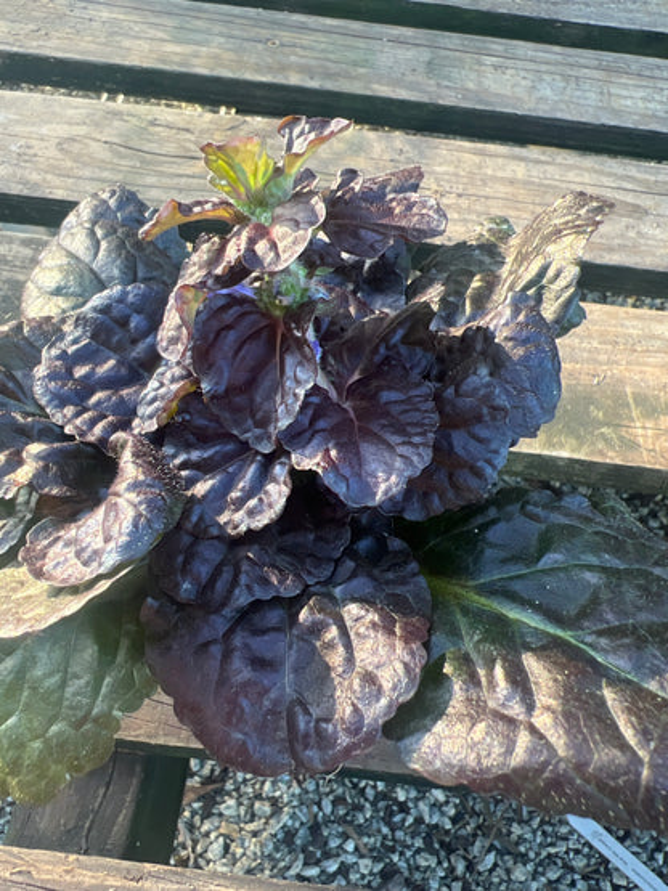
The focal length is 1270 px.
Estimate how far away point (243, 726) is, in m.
0.413
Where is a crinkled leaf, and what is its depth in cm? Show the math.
Pixel: (297, 665)
Edges: (175, 710), (429, 610)
Size in the image = √((429 − 175)² + (710 − 610)²) = 273 px
Real size ≈ 9.0 cm
Distance from the camera = focal length × real size ÷ size in the image = 1270 × 9.0 ÷ 273 = 41.9 cm
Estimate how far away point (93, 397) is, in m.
0.439
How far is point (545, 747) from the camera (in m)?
0.398
